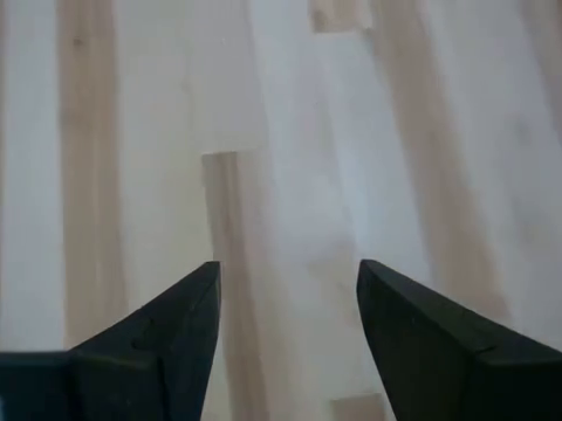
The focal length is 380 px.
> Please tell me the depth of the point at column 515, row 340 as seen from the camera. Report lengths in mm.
64 mm
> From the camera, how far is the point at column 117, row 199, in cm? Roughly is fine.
23 cm
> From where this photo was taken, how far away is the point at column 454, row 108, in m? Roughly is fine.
0.27 m
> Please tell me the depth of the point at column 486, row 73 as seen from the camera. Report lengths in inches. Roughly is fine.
11 in
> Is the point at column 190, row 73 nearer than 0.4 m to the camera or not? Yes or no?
yes
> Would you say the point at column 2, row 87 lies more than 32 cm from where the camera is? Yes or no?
no
